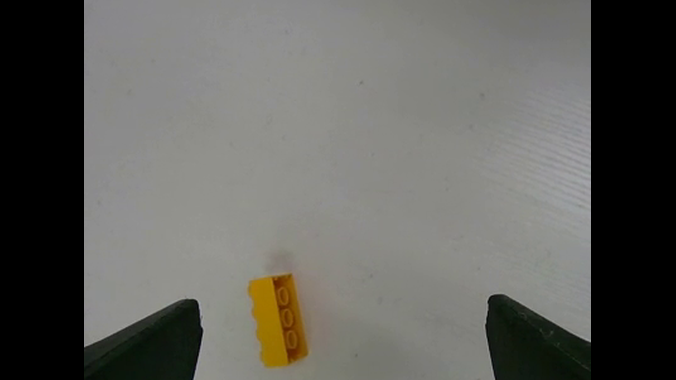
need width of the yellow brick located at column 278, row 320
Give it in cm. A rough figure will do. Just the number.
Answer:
4
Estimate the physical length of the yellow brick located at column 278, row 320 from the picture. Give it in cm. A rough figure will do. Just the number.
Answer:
6
